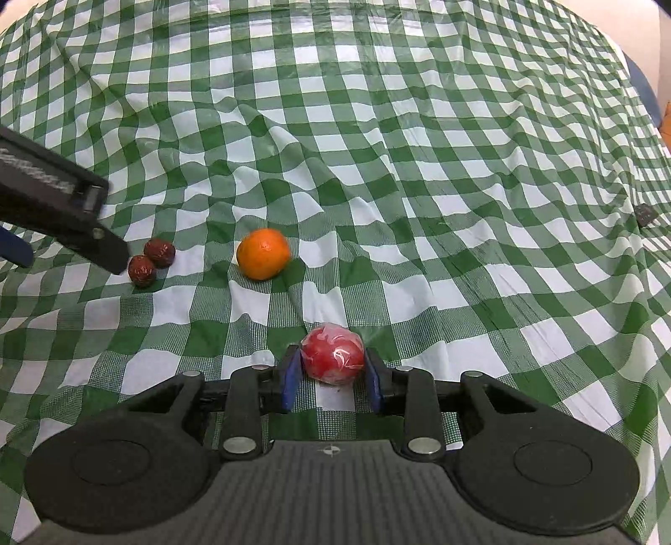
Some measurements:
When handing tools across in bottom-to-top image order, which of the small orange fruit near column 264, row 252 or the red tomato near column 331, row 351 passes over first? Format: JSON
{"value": "the red tomato"}
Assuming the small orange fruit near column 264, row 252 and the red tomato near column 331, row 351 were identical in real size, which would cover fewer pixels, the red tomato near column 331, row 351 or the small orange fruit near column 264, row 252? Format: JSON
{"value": "the small orange fruit"}
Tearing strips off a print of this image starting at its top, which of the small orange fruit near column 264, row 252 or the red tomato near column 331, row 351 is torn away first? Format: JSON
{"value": "the small orange fruit"}
